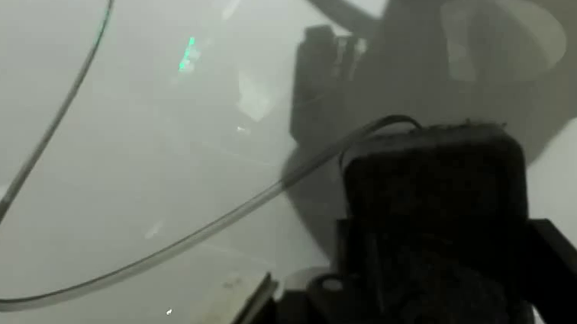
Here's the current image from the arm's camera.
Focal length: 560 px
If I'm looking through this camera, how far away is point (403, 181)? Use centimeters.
The camera sees point (403, 181) at a depth of 15.6 cm.
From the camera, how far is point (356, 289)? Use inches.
The distance between the lens and point (356, 289) is 4.7 in.
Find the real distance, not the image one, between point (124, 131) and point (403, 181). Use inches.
A straight line from point (124, 131) to point (403, 181) would be 6.6 in long.
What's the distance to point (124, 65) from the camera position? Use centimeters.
In camera coordinates, point (124, 65) has a depth of 30.0 cm.
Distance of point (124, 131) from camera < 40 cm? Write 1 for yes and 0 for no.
1
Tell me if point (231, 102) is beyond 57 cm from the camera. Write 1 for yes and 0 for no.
0
